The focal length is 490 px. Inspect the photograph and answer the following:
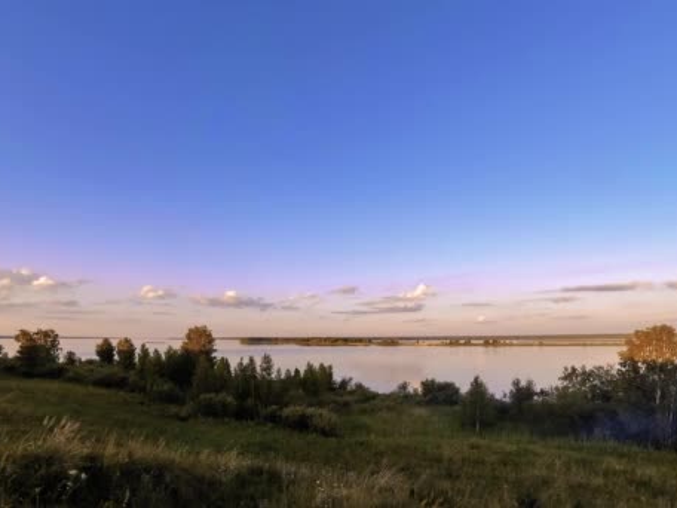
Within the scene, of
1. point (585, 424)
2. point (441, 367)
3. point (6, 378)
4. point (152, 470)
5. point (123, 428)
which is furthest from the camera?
point (441, 367)

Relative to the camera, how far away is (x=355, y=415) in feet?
111

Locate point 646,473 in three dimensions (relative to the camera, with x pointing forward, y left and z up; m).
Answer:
(13.14, -8.31, -5.92)

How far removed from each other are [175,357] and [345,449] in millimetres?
28004

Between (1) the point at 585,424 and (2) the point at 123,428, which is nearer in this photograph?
(2) the point at 123,428

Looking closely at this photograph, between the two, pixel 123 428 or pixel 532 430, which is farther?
pixel 532 430

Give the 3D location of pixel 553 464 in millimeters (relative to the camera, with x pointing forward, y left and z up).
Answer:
(14615, -6430, -6309)

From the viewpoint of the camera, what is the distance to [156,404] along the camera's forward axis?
101ft

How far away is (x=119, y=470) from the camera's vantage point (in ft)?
16.6

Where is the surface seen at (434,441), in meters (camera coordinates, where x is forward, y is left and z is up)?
(19.38, -3.80, -7.46)

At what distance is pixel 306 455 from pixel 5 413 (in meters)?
9.61

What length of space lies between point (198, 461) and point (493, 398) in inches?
1190

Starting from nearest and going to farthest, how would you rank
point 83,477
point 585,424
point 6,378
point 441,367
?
1. point 83,477
2. point 585,424
3. point 6,378
4. point 441,367

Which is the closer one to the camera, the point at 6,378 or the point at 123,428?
the point at 123,428

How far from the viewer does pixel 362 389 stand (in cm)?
4528

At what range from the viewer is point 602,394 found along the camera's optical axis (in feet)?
101

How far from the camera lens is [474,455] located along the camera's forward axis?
50.8ft

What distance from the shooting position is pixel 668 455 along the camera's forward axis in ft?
65.9

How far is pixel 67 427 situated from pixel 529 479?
29.2 ft

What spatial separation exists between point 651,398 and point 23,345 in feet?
151

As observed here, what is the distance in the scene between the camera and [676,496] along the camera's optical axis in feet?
32.5

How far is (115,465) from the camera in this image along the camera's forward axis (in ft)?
16.7

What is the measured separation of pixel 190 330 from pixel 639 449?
139 ft
